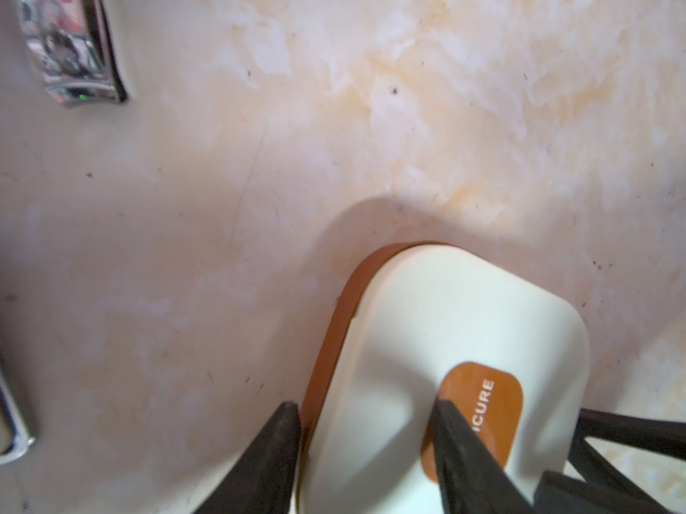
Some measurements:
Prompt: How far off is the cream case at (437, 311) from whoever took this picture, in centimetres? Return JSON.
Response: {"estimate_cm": 9.1}

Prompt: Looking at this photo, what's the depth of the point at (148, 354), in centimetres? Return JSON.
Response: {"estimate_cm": 9.3}

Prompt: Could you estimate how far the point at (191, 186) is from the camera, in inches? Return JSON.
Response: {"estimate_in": 3.7}

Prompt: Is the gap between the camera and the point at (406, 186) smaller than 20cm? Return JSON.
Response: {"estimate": true}

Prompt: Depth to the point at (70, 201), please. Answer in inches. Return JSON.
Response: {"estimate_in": 3.4}

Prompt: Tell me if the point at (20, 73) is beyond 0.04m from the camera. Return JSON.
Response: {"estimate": true}

